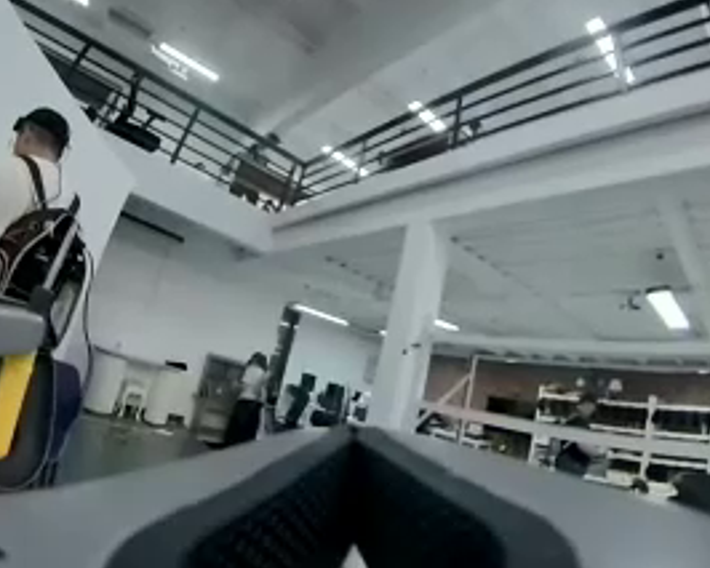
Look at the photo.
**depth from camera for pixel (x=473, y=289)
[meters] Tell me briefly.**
Maybe 4.77 m.

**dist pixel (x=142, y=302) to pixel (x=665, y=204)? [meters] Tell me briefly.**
~5.45 m

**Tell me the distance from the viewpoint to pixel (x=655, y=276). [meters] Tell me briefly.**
Depth: 3.17 m.

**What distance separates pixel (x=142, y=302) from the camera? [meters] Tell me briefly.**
Its depth is about 4.90 m.

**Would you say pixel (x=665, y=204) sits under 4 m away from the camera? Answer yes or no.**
yes

